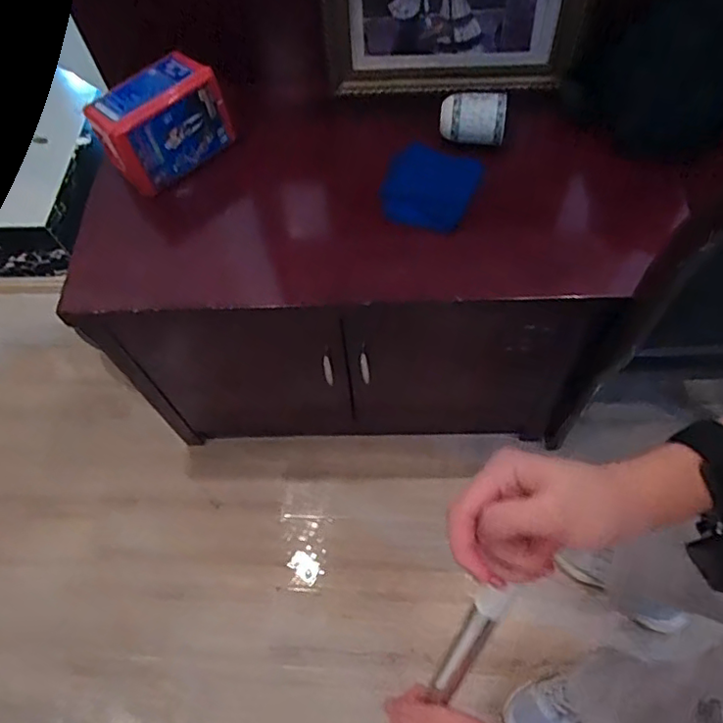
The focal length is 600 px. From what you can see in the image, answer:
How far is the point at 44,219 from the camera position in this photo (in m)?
2.021

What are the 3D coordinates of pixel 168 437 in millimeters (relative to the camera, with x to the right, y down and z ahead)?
(-500, 197, 1546)

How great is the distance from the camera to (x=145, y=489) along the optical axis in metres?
1.490

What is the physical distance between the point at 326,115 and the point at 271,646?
1149 mm

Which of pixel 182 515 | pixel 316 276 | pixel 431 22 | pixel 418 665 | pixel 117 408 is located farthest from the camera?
pixel 316 276

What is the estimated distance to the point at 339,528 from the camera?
142.4 centimetres

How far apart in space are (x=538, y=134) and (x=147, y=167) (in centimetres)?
72.2

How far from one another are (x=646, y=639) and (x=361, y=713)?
60.0 cm

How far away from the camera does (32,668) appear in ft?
4.231

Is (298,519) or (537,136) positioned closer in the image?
(537,136)

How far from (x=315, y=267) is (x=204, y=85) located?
32.05 inches

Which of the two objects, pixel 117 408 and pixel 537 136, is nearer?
pixel 537 136

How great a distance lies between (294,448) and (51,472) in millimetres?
645

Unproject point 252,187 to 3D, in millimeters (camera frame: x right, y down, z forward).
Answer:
(-281, -447, 1530)

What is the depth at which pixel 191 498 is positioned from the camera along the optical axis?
145.1 cm

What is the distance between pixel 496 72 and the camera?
1166 millimetres

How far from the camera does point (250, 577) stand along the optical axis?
53.32 inches

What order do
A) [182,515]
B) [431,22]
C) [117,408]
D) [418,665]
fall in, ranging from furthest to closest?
[117,408] > [182,515] > [418,665] > [431,22]

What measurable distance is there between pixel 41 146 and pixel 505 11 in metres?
1.907

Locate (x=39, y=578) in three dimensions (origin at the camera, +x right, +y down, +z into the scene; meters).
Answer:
(-0.751, 0.506, 1.389)

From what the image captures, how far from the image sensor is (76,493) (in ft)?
4.990

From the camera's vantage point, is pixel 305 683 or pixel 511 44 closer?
pixel 511 44

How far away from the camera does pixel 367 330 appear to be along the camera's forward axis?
1.018 meters
